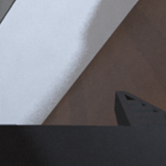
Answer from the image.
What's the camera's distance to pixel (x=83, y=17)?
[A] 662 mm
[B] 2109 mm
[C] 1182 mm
[C] 1182 mm
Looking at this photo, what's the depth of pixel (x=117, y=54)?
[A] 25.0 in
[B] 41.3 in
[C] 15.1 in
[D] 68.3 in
[B] 41.3 in
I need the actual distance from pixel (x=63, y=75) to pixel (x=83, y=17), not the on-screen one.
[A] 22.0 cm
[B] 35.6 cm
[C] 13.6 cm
[A] 22.0 cm
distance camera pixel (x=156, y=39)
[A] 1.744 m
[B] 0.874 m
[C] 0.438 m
[B] 0.874 m
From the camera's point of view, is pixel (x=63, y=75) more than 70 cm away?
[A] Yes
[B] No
[A] Yes
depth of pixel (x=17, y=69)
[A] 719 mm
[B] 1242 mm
[B] 1242 mm
